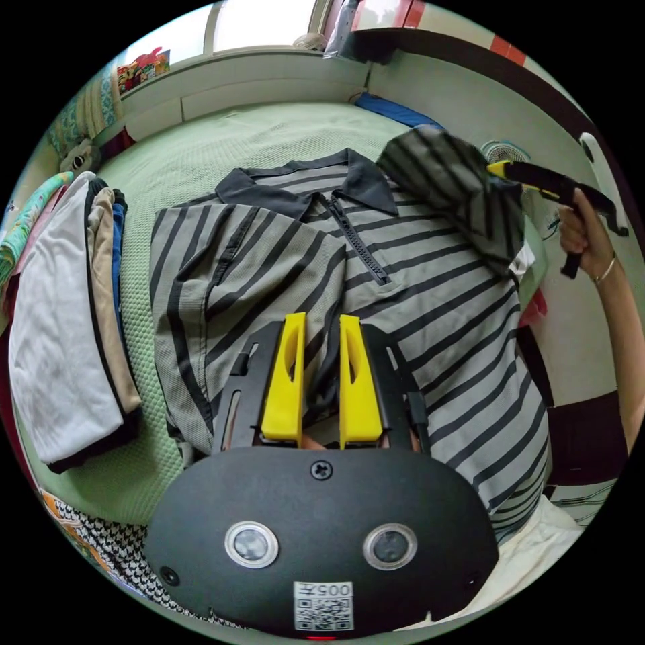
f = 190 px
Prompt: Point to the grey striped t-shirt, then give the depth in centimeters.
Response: <430, 322>, 17.5cm

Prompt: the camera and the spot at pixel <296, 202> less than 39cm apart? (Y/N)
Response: Y.

